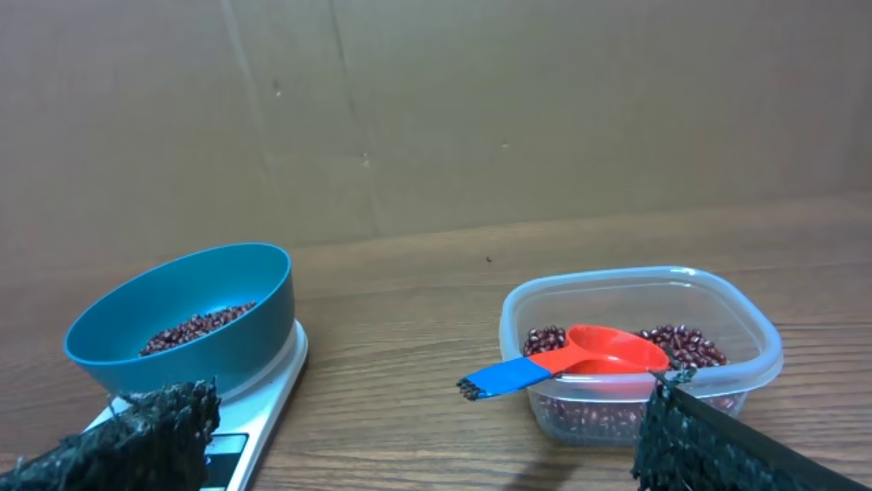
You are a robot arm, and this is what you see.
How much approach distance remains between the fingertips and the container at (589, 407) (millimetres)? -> 123 millimetres
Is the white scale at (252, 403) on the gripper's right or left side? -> left
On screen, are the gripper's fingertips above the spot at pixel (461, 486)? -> yes
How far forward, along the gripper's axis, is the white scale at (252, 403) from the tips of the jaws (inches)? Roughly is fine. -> 7 inches
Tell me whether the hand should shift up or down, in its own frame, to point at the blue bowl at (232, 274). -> down
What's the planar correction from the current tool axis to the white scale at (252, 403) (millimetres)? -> 140 millimetres to the left, 182 millimetres down
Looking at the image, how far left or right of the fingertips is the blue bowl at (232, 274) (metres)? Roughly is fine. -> 0.20 metres to the left
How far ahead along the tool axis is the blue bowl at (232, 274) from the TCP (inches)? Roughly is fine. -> 12 inches
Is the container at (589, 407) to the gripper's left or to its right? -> right
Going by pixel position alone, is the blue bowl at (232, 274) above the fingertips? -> yes
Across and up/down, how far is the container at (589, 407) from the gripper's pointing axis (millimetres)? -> 91 millimetres to the right, 122 millimetres down
